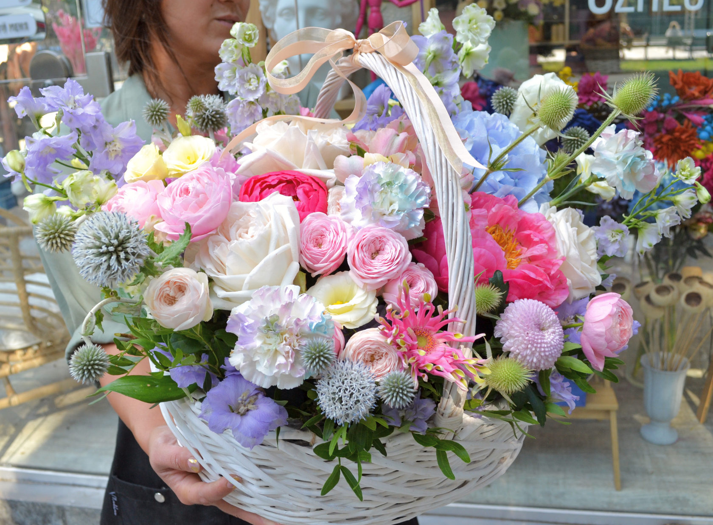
Input: What's the depth of the white rose @ [250, 250] in this frame? Use a full sentence.
Output: The distance from the camera to the white rose @ [250, 250] comes out to 73.2 cm.
Input: Check: the white wicker basket nearer than 31 cm to camera?
Output: no
Input: I want to know how far the pink spider chrysanthemum @ [428, 341] is from the white rose @ [250, 250]. Use a full sentence.
Output: From the pink spider chrysanthemum @ [428, 341] to the white rose @ [250, 250] it is 17.3 cm.
Input: Say the depth of the hot pink peony @ [504, 250]. Tell me briefly.
Output: The hot pink peony @ [504, 250] sits 81.7 cm from the camera.
Input: I want to know how far the point at [177, 212] is from the camera. Use a full sentence.
Output: Along the camera's viewing axis, the point at [177, 212] is 73.9 cm out.
Input: What's the z-distance of the pink spider chrysanthemum @ [428, 341] from the camera? Tell me briefly.
Output: The pink spider chrysanthemum @ [428, 341] sits 72.2 cm from the camera.
